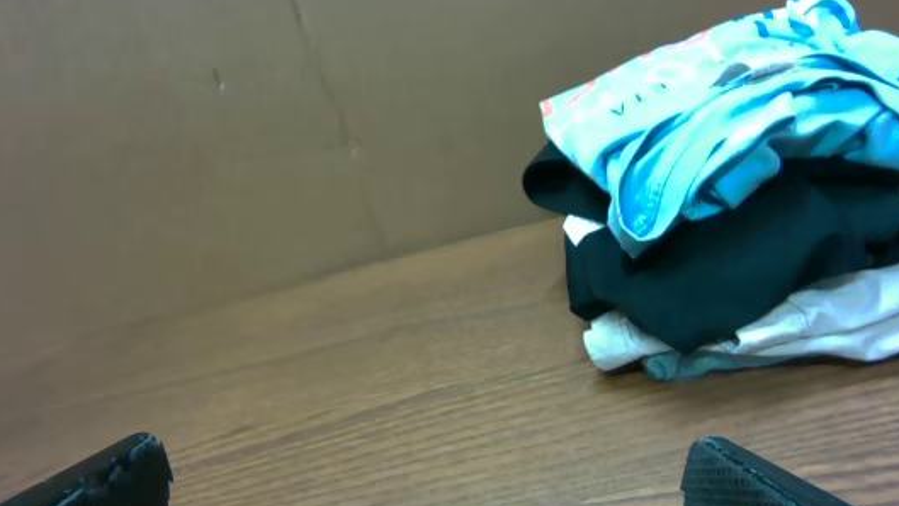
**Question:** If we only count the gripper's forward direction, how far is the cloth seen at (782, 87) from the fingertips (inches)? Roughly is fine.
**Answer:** 9in

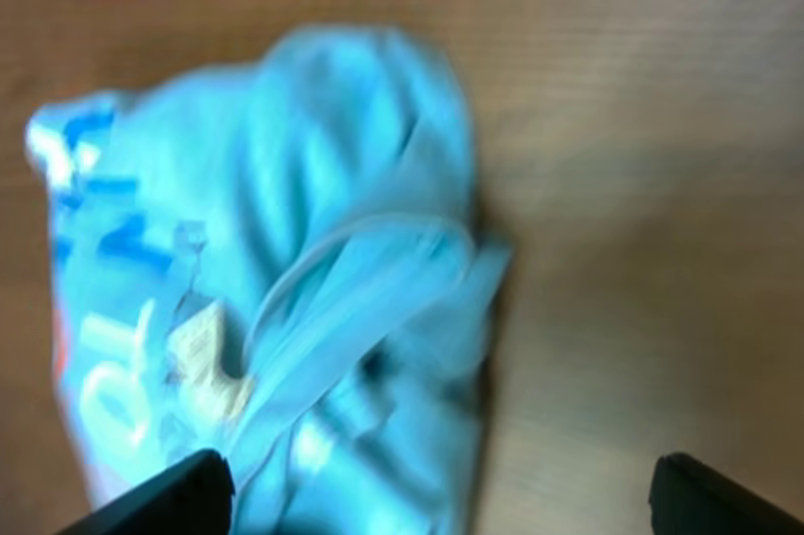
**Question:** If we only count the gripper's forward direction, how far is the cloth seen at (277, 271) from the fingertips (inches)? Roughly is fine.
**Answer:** 4in

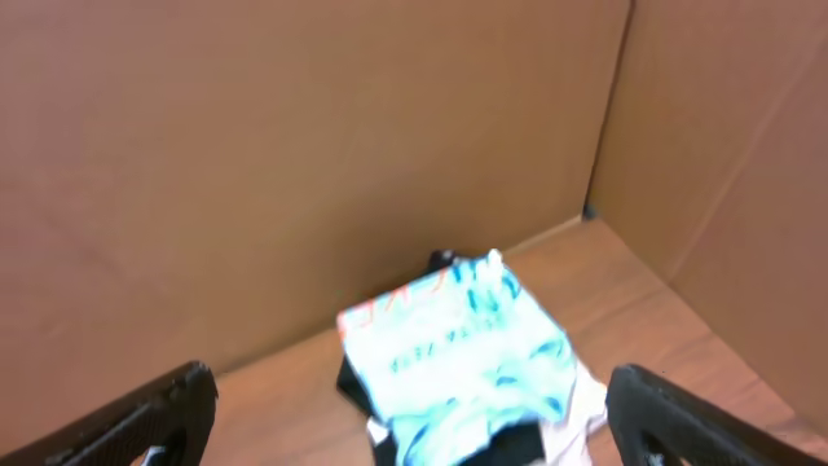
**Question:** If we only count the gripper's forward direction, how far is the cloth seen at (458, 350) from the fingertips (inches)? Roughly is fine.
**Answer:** 12in

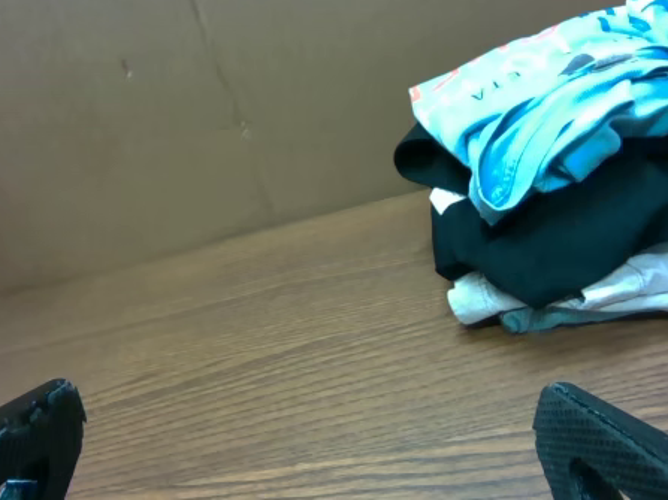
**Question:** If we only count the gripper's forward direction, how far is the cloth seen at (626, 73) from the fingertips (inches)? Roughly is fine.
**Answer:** 9in

